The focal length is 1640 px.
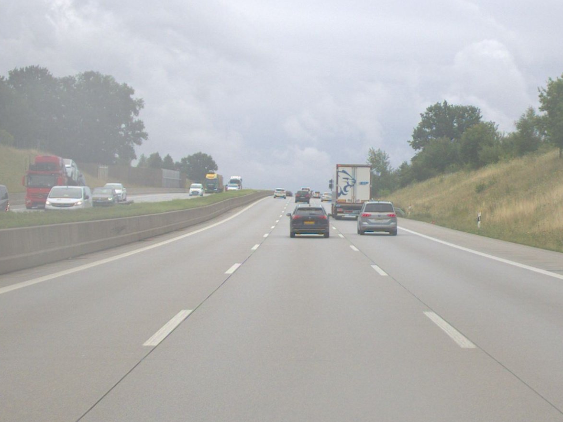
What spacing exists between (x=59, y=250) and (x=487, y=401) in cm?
2978

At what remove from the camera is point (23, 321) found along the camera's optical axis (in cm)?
2103

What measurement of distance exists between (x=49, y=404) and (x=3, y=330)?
24.1 ft

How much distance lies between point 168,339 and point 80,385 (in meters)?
4.66

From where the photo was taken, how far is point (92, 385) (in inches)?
550

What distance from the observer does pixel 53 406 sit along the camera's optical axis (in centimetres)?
1244

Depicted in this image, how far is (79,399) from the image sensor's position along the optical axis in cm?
1292

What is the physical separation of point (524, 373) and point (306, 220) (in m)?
54.4

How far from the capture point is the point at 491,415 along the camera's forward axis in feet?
39.7

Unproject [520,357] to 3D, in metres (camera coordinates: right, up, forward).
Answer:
(2.47, -1.50, 16.85)

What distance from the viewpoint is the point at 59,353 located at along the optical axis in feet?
54.9

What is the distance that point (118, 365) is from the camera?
15587mm

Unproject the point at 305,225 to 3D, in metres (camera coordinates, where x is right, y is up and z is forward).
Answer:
(1.03, -0.60, 69.31)

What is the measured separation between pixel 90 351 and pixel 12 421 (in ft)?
17.8

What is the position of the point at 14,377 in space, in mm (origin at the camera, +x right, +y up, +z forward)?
(-2339, -1451, 14413)

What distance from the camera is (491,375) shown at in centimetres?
1498

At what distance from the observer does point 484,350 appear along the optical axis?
1763 cm

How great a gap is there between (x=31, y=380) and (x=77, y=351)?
2.71 metres
